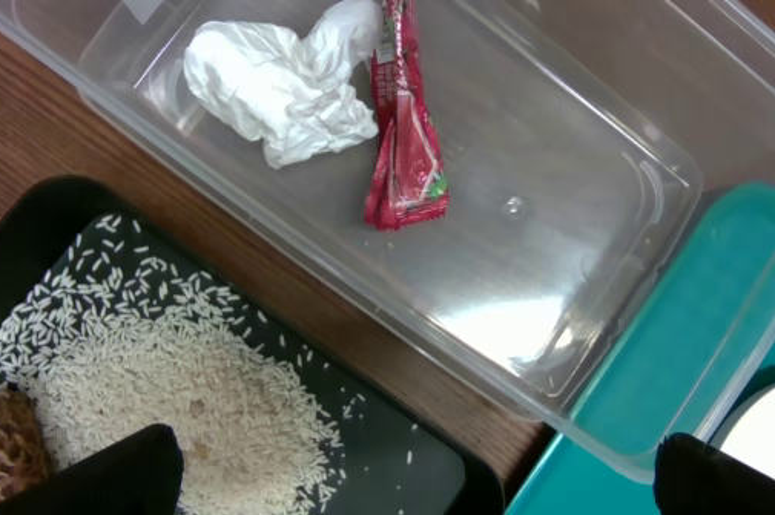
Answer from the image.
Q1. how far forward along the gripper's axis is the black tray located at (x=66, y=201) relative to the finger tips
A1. Looks like 159 millimetres.

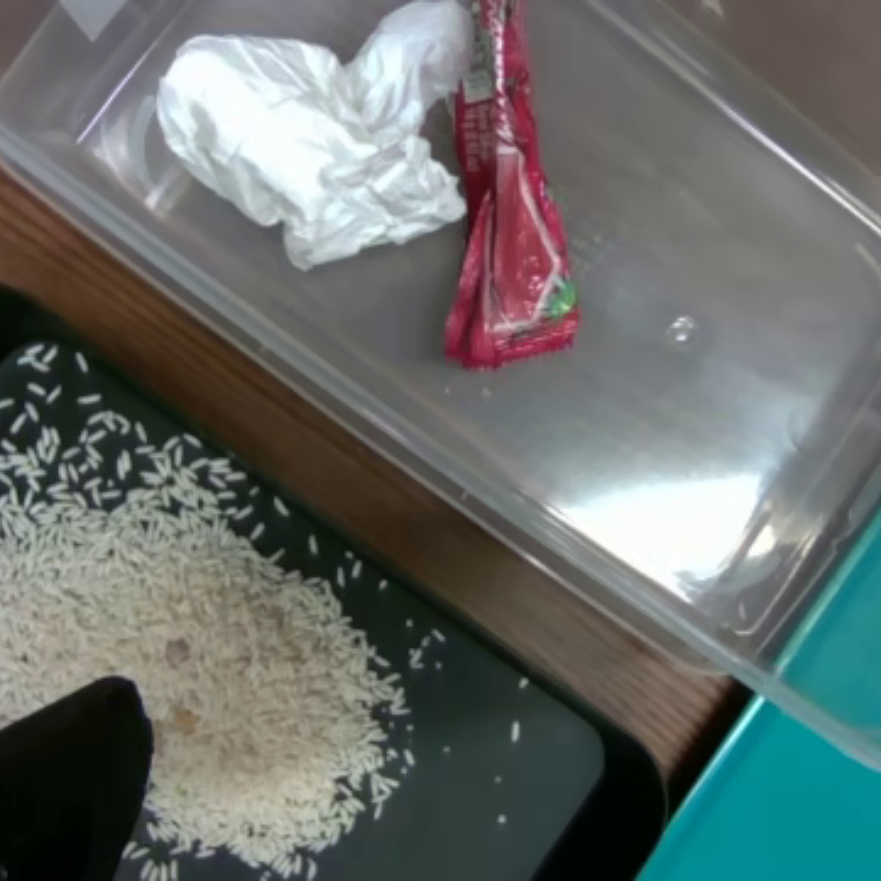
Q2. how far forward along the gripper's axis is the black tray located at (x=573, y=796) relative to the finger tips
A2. Looks like 125 millimetres.

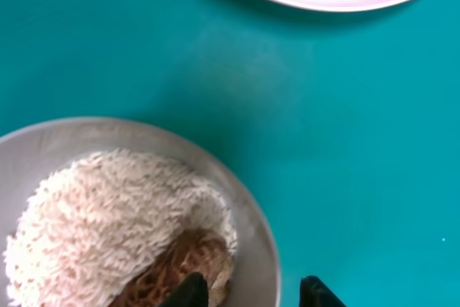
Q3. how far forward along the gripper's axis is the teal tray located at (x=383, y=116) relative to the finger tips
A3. Looks like 89 millimetres.

